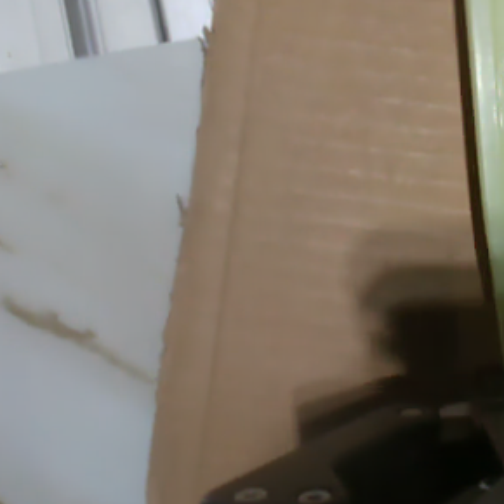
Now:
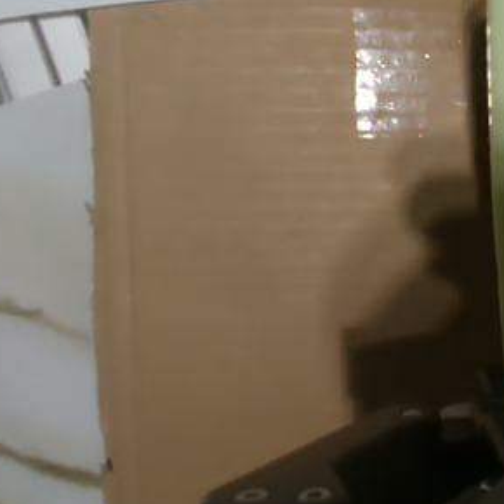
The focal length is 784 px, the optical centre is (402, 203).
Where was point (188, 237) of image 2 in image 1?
[303, 257]
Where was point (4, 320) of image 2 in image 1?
[42, 339]
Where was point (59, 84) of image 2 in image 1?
[167, 40]
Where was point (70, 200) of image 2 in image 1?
[156, 191]
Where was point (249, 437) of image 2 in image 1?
out of view
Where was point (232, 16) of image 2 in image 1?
out of view
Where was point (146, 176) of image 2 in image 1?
[261, 171]
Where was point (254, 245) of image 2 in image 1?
[388, 279]
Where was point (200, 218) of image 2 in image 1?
[322, 234]
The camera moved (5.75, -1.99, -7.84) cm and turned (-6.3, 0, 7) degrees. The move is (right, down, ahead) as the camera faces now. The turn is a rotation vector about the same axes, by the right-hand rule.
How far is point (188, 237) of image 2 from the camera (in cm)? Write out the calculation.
In image 1: (303, 257)
Lens distortion: small
Without the rotation = (303, 257) rotated by (6.3, 0, -7) degrees = (305, 183)
Disparity in x = 305 - 188 = 117 px
Pixels from centre = 305 - 402 = -97 px
Depth = (focal length · move right - pixels from centre · move ahead) / disparity = (784 · 5.75 - (-97) · (-7.84)) / 117 = (4508 - 760.48) / 117 = 3747.52 / 117 = 32.0 cm
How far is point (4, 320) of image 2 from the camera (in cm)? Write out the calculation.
In image 1: (42, 339)
Lens distortion: small
Without the rotation = (42, 339) rotated by (6.3, 0, -7) degrees = (61, 294)
Disparity in x = 61 - 4 = 57 px
Pixels from centre = 61 - 402 = -341 px
Depth = (focal length · move right - pixels from centre · move ahead) / disparity = (784 · 5.75 - (-341) · (-7.84)) / 57 = (4508 - 2673.44) / 57 = 1834.56 / 57 = 32.2 cm
